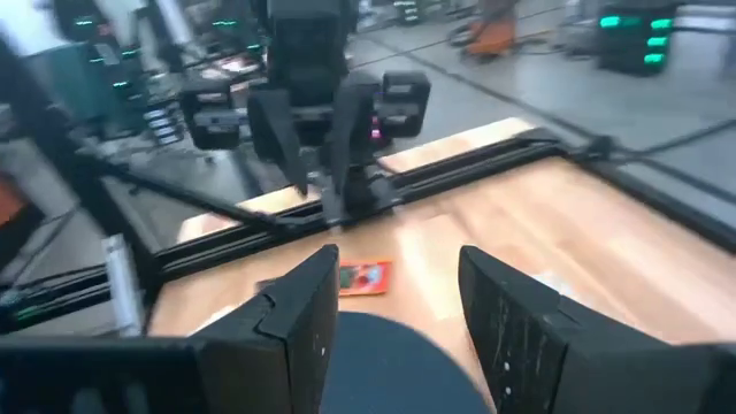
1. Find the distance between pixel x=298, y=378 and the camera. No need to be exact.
6 cm.
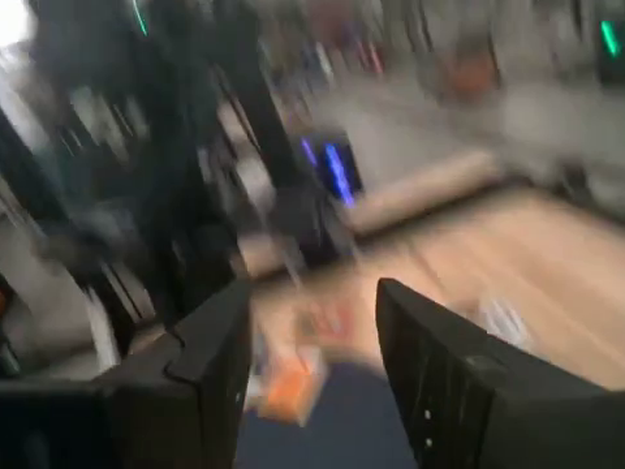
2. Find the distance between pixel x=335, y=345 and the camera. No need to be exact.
55 cm.
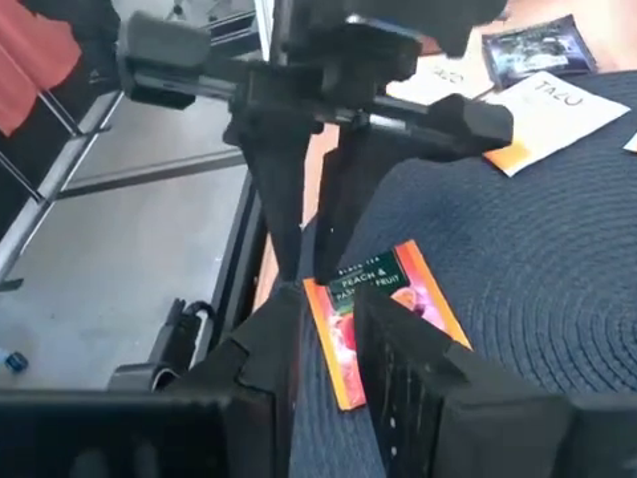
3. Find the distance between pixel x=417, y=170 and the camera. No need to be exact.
29 cm.
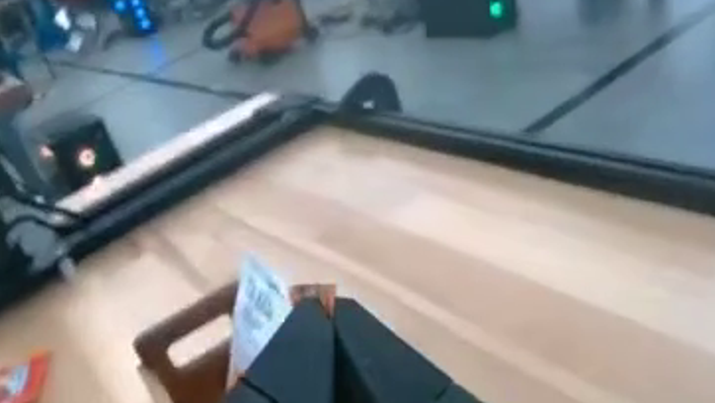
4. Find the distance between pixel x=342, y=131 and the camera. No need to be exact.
67 cm.
